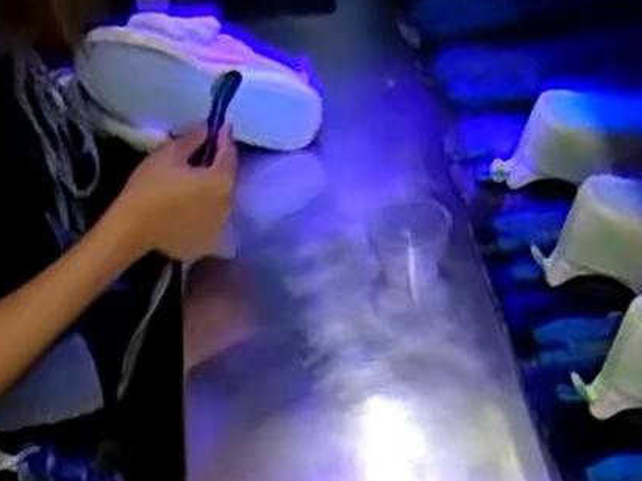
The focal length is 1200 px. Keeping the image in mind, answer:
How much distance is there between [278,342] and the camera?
0.873 metres

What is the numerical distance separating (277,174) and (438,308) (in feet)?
0.729

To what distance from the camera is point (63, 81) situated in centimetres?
94.4

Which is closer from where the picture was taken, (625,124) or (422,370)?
(422,370)

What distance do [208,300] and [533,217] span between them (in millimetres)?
267

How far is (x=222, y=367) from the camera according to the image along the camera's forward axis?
2.973ft

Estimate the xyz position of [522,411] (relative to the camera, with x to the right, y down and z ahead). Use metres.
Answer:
(0.132, 0.112, 0.796)

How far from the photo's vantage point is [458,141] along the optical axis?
1.042m

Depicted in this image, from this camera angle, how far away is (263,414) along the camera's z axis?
0.828 m

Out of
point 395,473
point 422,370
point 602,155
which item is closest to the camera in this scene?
point 395,473

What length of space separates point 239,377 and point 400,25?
49.2 cm

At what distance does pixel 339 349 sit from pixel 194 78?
0.269 meters

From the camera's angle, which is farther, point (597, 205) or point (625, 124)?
point (625, 124)

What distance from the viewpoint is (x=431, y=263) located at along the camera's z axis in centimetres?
87.3

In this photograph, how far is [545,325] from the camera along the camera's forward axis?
0.895 meters

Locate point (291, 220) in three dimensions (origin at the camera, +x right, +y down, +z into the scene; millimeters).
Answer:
(-26, -17, 1036)

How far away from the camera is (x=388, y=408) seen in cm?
80.7

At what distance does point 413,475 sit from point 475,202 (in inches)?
12.49

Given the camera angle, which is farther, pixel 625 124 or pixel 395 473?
pixel 625 124

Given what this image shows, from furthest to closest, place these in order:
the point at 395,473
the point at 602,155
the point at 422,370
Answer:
the point at 602,155, the point at 422,370, the point at 395,473

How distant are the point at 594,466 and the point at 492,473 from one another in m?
0.075

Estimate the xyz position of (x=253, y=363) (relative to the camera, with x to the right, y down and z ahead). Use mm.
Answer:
(-49, 89, 873)

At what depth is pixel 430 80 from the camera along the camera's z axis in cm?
114.4
